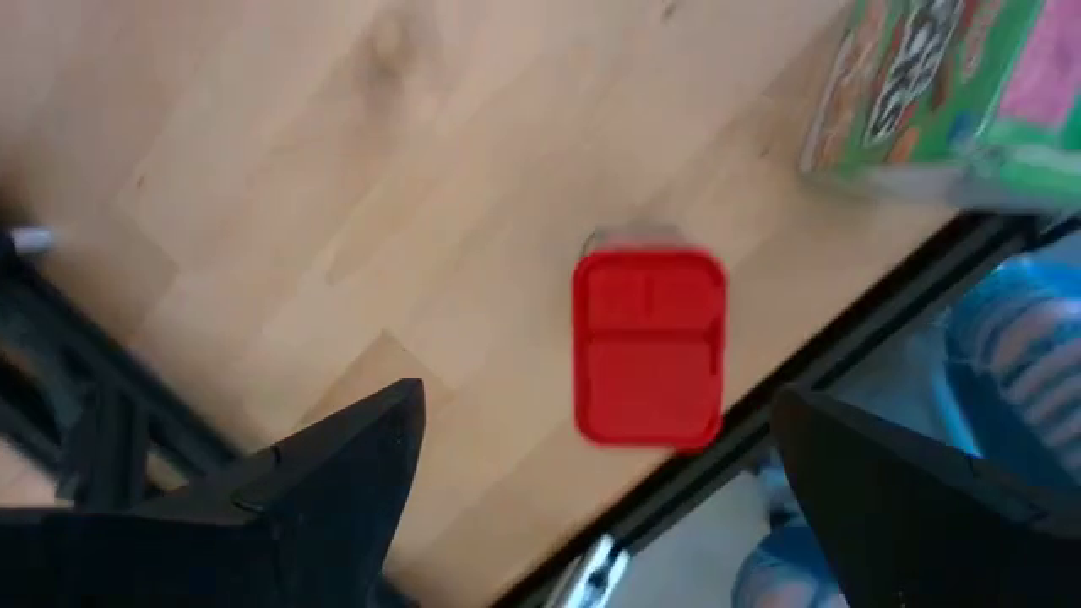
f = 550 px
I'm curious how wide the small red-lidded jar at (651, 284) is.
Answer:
4.6 centimeters.
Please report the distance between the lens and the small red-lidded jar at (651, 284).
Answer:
16.7 centimeters.
